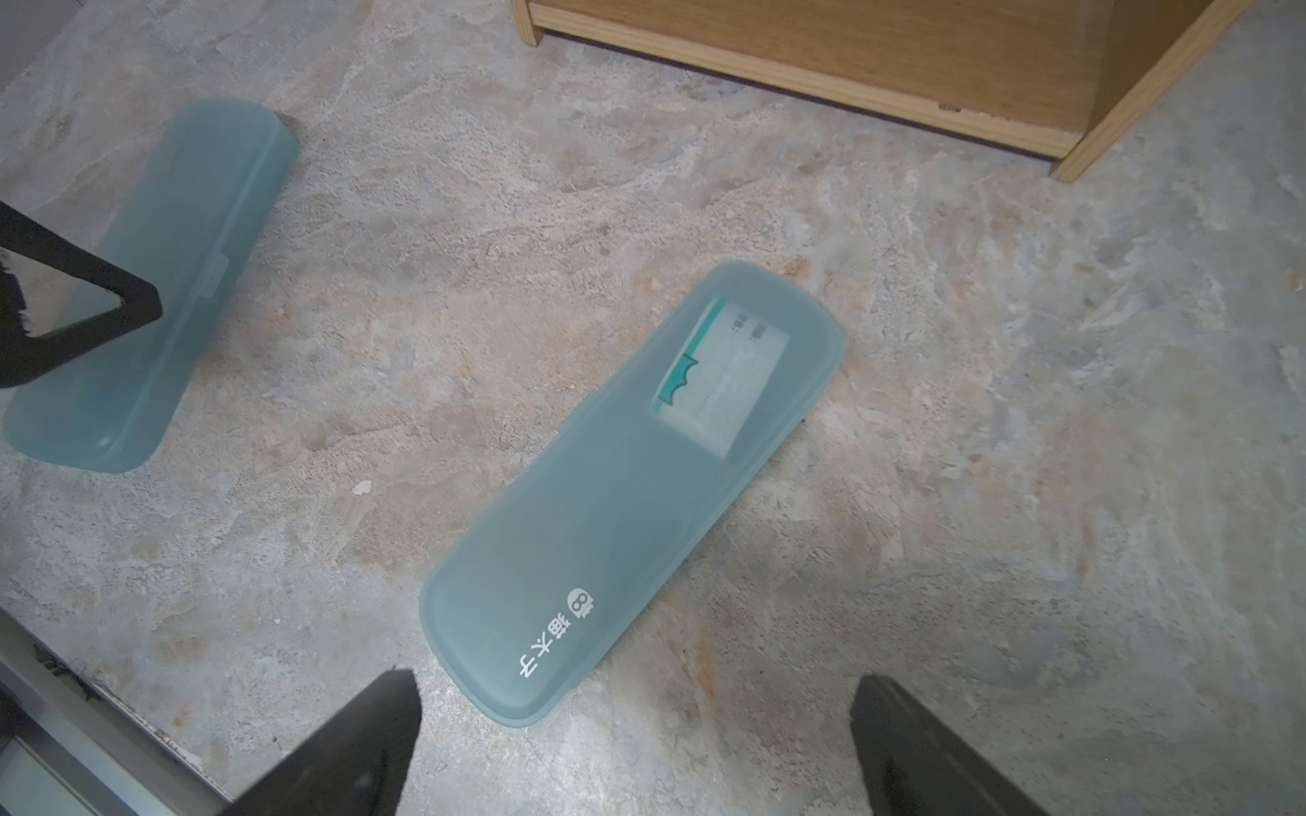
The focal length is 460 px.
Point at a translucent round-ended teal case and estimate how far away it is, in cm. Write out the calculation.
Location: (587, 534)
Opposite edges: (457, 684), (798, 290)
Size in the image = √((798 − 457)² + (684 − 290)²) = 521 px
Physical size ≈ 22.3 cm
Depth = focal length × physical size ÷ size in the image = 460 × 22.3 ÷ 521 = 19.7 cm
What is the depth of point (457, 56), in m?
0.307
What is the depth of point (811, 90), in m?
0.250
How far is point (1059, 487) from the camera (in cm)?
19.9
